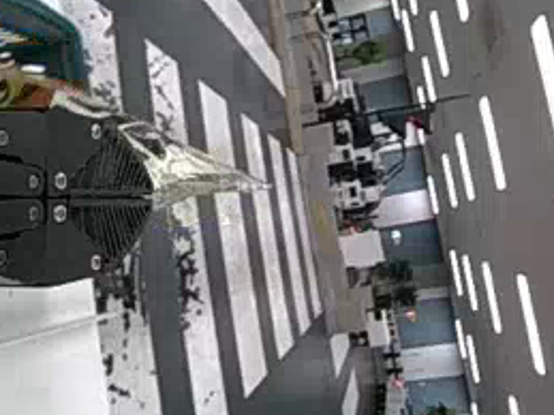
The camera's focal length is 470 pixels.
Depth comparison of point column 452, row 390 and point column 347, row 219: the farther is point column 452, row 390.
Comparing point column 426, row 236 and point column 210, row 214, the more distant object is point column 426, row 236.
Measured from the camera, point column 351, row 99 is 9.2 meters away.
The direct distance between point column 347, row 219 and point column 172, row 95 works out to 7.9 meters.
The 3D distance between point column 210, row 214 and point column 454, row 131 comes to 7.2 meters.
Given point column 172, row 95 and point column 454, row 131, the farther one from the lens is point column 454, row 131.
